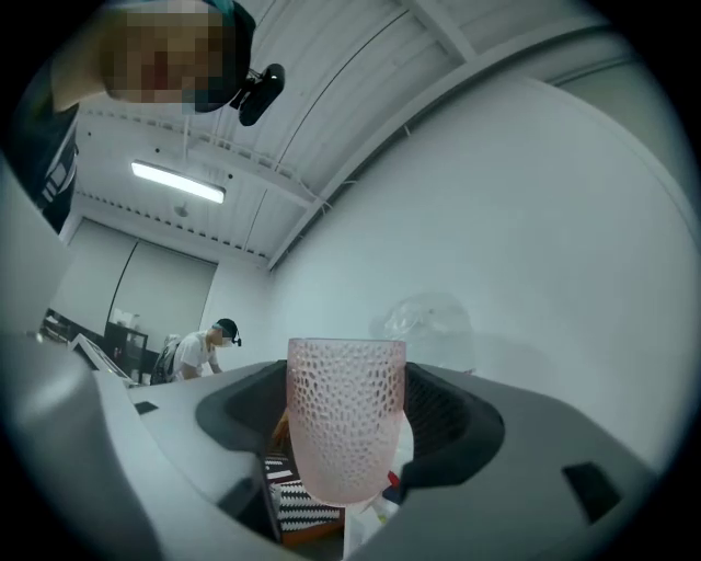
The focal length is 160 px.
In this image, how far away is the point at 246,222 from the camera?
7.139 ft

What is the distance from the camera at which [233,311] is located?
7.657 ft

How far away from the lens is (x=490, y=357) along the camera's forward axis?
39.0 cm

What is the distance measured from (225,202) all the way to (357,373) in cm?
264.1

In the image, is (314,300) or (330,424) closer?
(330,424)

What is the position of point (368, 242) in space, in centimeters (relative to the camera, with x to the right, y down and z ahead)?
(12.4, -25.3, 105.2)

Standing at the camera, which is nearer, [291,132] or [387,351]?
[387,351]

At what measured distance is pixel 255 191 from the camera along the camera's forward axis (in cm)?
170.1

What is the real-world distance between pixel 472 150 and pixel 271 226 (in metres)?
2.463

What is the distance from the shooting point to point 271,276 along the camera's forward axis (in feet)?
9.747

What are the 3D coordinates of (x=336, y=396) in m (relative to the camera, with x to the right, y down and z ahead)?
(-0.006, 0.055, 0.070)

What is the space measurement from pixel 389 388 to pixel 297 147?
185.0cm

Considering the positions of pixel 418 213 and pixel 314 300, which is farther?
pixel 314 300

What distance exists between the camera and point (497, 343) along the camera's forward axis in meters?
0.387

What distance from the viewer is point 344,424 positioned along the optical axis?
6.8 cm

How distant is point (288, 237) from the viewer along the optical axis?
7.277 ft

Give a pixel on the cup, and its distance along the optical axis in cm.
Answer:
(344, 425), 6.8 cm

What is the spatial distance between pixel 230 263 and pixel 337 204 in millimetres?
2252
